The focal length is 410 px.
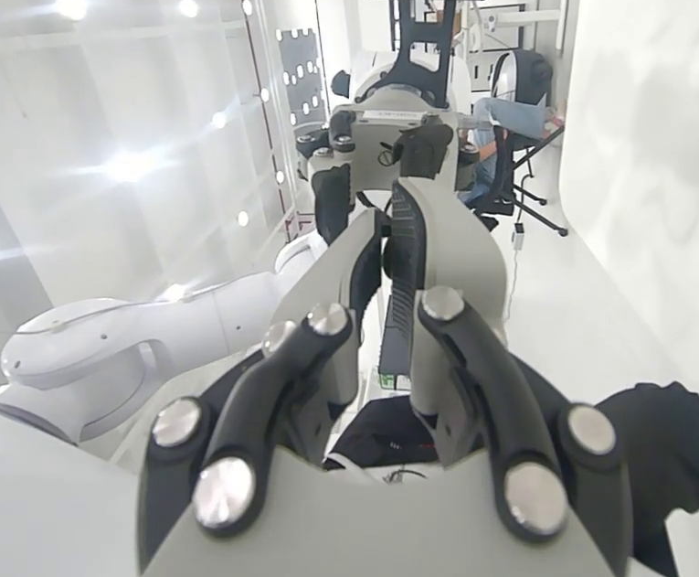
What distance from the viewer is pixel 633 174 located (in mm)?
281

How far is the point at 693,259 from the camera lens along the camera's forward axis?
225 millimetres

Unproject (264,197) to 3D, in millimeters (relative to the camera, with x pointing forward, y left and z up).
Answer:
(6528, 1342, 1511)

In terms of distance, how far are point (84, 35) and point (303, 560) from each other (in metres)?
5.10

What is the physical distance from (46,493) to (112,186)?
4597 mm

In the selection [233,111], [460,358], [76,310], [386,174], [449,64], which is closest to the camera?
[460,358]

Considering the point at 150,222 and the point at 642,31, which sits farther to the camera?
the point at 150,222

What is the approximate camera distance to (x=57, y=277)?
390.9cm

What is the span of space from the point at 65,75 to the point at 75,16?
2.062 feet

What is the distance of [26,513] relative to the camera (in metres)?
0.32

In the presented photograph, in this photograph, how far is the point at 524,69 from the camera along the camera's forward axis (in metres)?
2.30

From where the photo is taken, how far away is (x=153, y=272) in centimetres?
479.4

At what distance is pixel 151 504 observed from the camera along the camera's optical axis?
0.07 m

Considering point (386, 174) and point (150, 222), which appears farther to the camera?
point (150, 222)

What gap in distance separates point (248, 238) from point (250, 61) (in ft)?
8.99

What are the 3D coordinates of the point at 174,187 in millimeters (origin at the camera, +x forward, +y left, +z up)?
(4860, 2052, 1236)

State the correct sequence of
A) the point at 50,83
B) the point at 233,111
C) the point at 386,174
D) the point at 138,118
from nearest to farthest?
1. the point at 386,174
2. the point at 50,83
3. the point at 138,118
4. the point at 233,111

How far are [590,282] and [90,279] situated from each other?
428.9 cm

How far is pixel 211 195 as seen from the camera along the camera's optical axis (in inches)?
210.70

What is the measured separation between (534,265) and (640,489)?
2.69 meters

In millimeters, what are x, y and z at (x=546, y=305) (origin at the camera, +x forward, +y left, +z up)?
(2884, -1425, -104)

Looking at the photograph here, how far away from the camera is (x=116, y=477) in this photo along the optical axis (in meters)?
0.38

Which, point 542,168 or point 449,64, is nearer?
point 449,64
